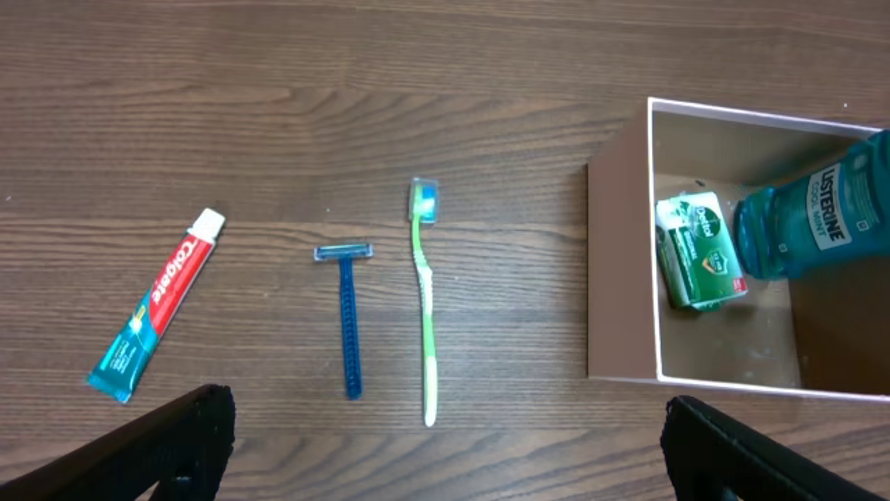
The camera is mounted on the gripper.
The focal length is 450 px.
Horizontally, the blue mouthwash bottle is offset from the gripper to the right.
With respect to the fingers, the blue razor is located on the left.
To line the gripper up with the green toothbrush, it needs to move 1.8 centimeters left.
